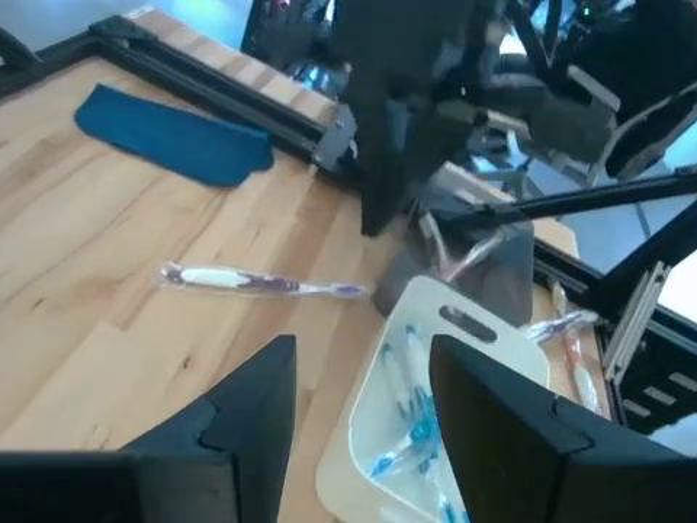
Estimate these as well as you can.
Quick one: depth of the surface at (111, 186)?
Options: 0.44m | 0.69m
0.44m
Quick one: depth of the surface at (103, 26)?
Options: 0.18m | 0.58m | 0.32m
0.58m
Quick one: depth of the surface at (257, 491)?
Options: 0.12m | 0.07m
0.07m
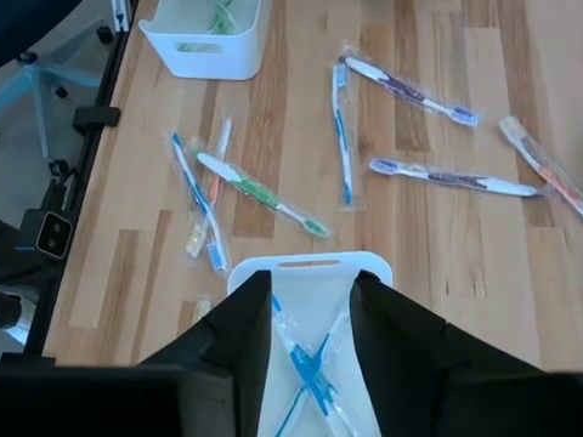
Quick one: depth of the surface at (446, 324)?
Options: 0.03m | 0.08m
0.08m
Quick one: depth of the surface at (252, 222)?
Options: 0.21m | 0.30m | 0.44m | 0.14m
0.44m
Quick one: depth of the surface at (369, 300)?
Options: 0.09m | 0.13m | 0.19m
0.09m
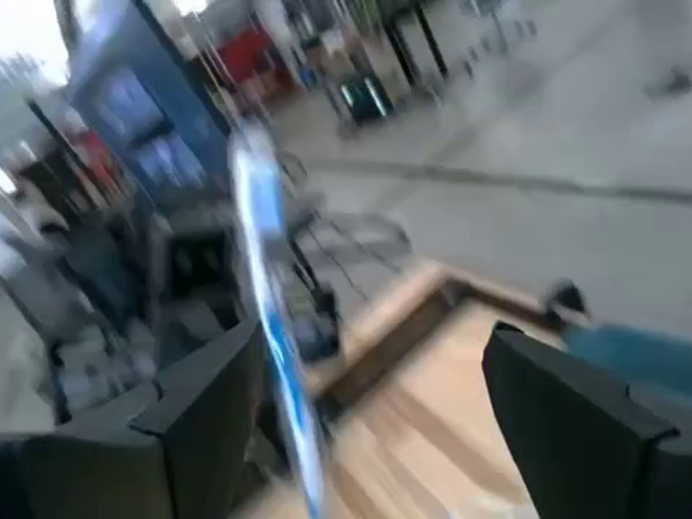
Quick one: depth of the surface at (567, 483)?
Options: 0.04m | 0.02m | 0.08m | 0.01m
0.08m
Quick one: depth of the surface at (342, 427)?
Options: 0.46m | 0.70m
0.70m
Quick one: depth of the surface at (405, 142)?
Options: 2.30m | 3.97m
3.97m
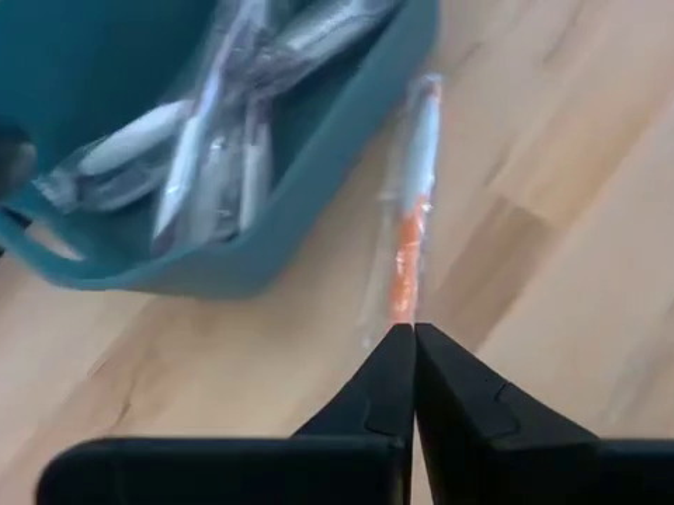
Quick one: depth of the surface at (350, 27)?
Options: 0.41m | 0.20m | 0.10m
0.20m
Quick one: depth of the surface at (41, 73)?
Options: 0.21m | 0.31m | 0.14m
0.21m
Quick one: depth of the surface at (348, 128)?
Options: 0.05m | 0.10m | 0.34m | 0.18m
0.18m
